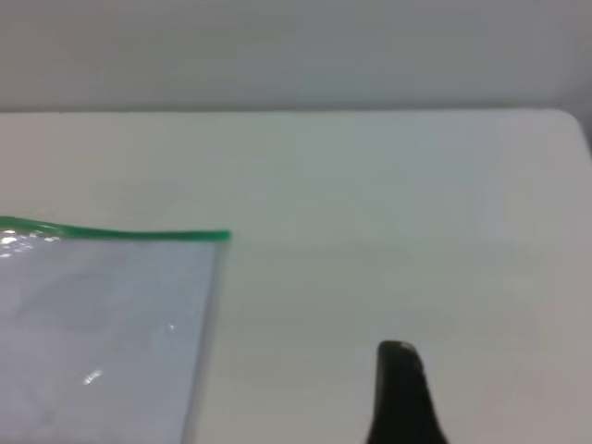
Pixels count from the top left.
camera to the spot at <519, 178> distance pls It's about 62.9 centimetres away.
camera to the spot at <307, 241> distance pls It's about 59.9 centimetres away.
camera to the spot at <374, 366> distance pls It's about 50.9 centimetres away.
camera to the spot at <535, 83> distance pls It's about 68.1 centimetres away.
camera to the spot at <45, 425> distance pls It's about 50.2 centimetres away.
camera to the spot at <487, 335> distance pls It's about 52.0 centimetres away.
